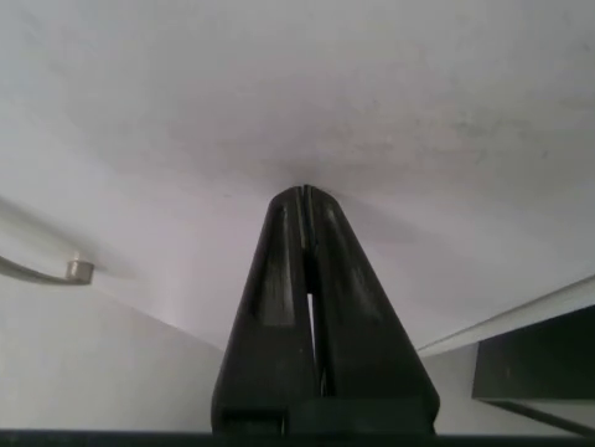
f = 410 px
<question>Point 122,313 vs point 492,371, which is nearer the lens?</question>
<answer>point 492,371</answer>
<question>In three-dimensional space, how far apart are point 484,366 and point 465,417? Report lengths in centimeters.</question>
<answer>11.6 cm</answer>
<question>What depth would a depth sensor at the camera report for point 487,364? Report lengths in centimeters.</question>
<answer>77.0 cm</answer>
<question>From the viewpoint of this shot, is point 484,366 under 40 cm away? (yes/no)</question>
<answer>no</answer>
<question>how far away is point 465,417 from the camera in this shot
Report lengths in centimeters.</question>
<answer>80.9 cm</answer>
